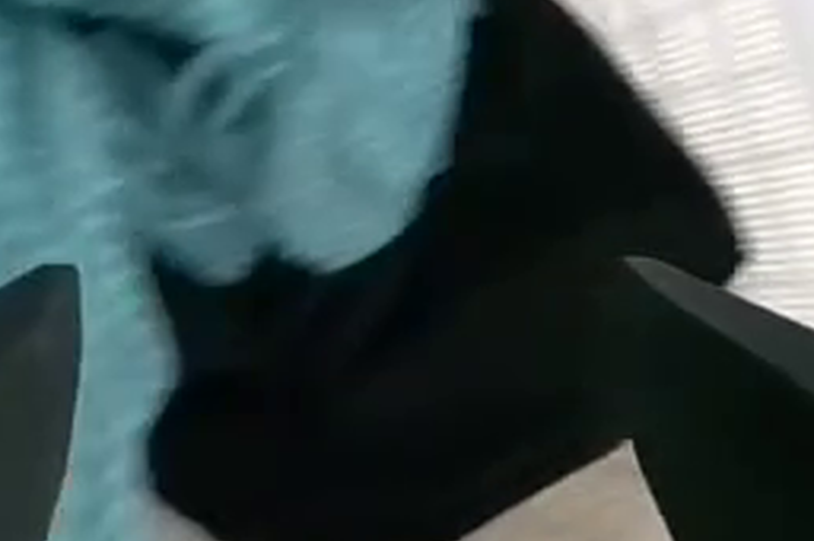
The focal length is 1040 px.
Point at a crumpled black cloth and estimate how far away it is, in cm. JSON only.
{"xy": [437, 338], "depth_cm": 33.2}
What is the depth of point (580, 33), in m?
0.37
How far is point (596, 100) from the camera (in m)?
0.35
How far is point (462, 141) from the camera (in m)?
0.36
